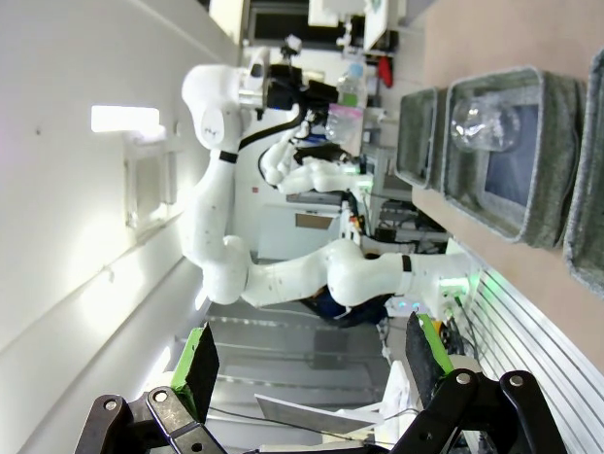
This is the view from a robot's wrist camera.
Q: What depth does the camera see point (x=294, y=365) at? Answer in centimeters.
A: 421.6 centimeters.
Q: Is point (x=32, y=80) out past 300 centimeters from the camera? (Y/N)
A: N.
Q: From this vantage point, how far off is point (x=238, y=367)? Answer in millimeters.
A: The camera is 4023 millimeters from point (x=238, y=367).
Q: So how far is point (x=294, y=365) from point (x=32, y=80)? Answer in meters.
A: Roughly 4.019 meters.
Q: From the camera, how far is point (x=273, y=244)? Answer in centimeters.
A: About 618.9 centimeters from the camera.
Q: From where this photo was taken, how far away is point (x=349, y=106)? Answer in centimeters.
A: Approximately 66.7 centimeters.
